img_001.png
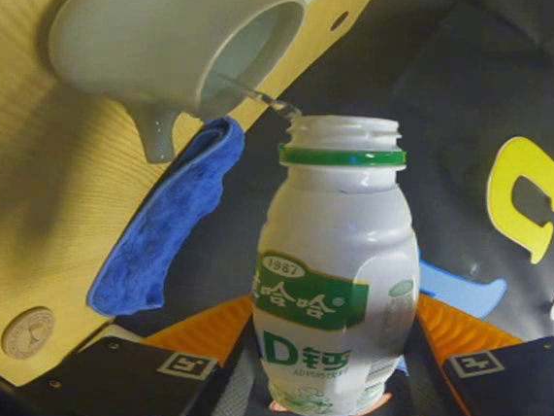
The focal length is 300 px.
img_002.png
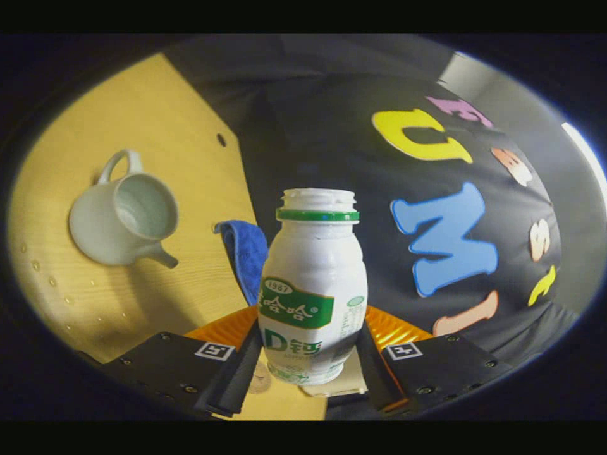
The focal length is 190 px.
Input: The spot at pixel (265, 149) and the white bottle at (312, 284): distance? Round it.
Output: 60 centimetres
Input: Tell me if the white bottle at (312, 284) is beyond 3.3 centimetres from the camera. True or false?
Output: True.
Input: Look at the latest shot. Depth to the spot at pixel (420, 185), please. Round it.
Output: 47 centimetres or so.
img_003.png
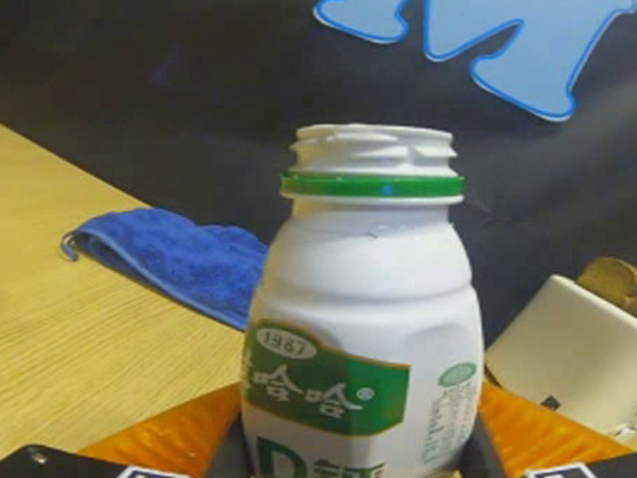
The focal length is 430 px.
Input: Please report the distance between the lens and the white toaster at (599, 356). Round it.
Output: I'd say 31 centimetres.
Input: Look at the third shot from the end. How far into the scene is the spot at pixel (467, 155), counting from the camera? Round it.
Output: About 51 centimetres from the camera.
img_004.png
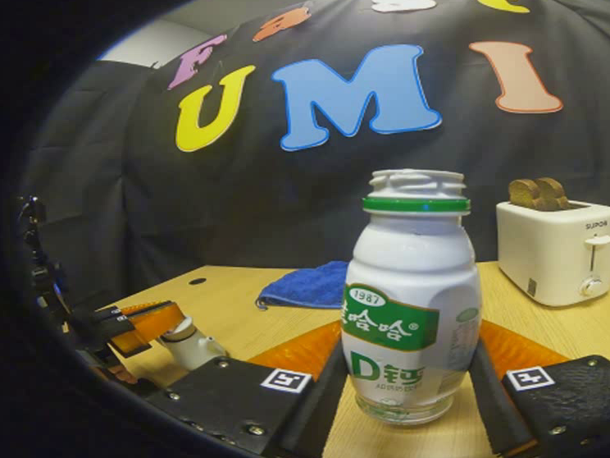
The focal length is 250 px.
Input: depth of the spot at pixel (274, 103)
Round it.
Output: It's about 53 centimetres away.
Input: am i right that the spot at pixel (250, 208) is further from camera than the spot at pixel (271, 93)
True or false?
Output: True.
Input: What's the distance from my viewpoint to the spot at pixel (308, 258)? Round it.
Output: 61 centimetres or so.
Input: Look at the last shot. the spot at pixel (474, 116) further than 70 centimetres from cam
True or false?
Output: False.
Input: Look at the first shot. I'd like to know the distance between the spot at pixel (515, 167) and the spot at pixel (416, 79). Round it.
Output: About 32 centimetres apart.
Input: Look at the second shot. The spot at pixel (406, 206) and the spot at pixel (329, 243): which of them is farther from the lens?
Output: The spot at pixel (406, 206) sits farther back.
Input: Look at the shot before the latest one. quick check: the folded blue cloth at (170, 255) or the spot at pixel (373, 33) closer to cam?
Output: Going with the folded blue cloth at (170, 255).
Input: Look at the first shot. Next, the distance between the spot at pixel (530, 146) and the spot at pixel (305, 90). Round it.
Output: 52 centimetres
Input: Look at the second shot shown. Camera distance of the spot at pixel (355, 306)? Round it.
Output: Somewhere near 9 centimetres.
